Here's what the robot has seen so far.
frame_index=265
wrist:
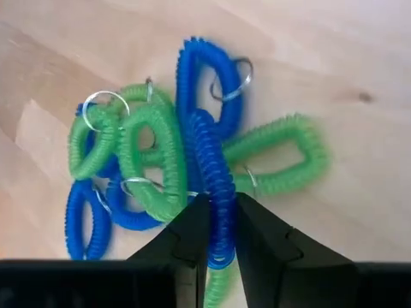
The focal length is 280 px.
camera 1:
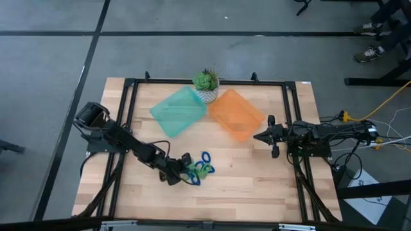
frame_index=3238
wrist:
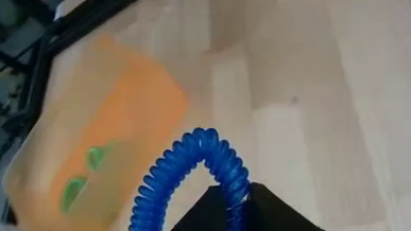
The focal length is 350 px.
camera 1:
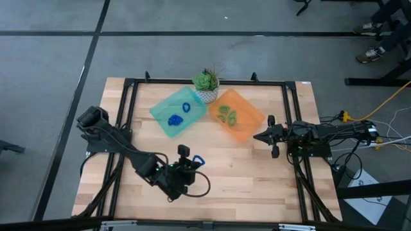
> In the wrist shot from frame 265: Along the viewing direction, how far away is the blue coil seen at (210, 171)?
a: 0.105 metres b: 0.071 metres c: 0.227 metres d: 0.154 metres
a
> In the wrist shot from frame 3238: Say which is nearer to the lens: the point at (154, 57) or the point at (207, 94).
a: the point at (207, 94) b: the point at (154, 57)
a
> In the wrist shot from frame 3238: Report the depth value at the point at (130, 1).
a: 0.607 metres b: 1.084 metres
a
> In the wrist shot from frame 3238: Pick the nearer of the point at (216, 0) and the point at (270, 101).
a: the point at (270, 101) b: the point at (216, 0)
a
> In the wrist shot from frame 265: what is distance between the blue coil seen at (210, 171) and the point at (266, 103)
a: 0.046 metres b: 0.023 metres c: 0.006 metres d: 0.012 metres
a
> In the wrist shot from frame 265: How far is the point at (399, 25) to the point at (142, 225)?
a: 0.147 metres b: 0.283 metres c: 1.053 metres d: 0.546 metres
a
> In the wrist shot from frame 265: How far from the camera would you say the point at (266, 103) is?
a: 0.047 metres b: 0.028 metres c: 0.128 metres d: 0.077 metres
c
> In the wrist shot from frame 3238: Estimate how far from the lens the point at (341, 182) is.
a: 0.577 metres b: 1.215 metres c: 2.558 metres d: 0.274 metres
d
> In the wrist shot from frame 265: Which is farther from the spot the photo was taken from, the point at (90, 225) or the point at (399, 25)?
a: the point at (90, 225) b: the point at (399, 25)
a
